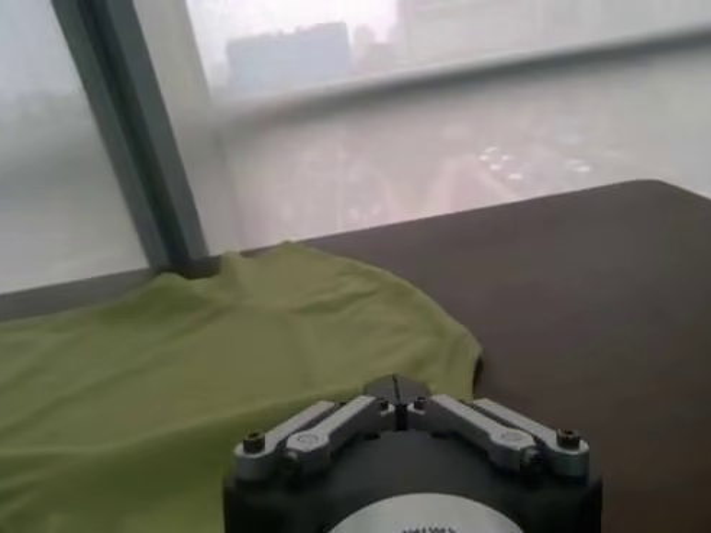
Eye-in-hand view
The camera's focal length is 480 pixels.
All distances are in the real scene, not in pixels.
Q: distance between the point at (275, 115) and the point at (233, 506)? approx. 665 mm
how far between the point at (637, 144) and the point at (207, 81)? approx. 683 mm
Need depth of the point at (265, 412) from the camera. approx. 287 mm
